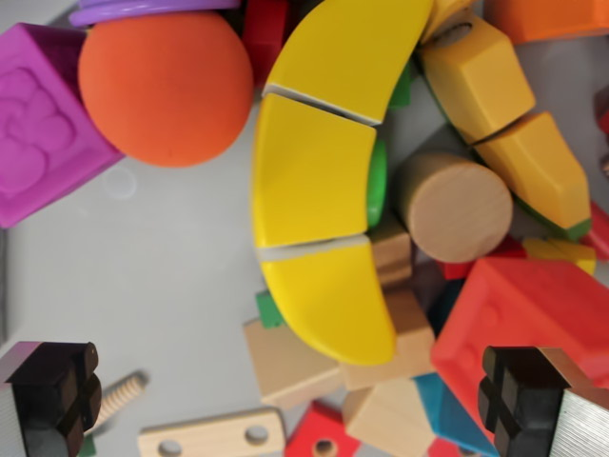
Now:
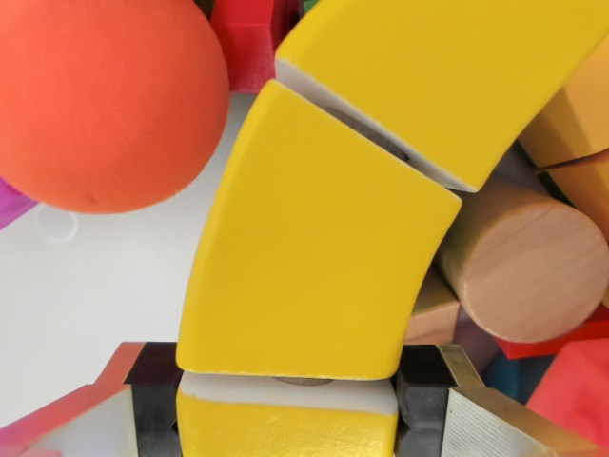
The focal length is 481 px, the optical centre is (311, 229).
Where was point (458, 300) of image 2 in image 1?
[408, 232]
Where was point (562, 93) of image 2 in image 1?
[472, 89]
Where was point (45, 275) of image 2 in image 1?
[109, 224]
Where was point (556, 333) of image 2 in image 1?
[475, 255]
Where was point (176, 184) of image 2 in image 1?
[220, 146]
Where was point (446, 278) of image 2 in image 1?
[402, 220]
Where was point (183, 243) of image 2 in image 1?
[212, 200]
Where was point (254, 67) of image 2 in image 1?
[269, 70]
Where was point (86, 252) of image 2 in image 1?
[140, 206]
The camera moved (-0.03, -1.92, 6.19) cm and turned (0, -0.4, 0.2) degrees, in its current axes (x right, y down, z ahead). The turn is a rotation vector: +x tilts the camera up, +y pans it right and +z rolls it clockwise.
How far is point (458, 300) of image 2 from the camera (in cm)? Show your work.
In image 1: (408, 232)
Lens distortion: small
With the camera's turn undone = (408, 232) rotated by (0, 0.4, -0.2) degrees = (412, 232)
Disparity in y = 232 - 300 = -68 px
Pixels from centre = 232 - 229 = 3 px
Depth = (focal length × move down - pixels from centre × move ahead) / disparity = (481 × (-1.92) - 3 × 6.19) / (-68) = (-923.52 - 18.57) / (-68) = -942.09 / (-68) = 13.9 cm
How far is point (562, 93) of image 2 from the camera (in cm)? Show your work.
In image 1: (472, 89)
Lens distortion: small
With the camera's turn undone = (472, 89) rotated by (0, 0.4, -0.2) degrees = (475, 88)
Disparity in x = 475 - 562 = -87 px
Pixels from centre = 475 - 311 = 164 px
Depth = (focal length × move right - pixels from centre × move ahead) / disparity = (481 × (-0.03) - 164 × 6.19) / (-87) = (-14.43 - 1015.16) / (-87) = -1029.59 / (-87) = 11.8 cm
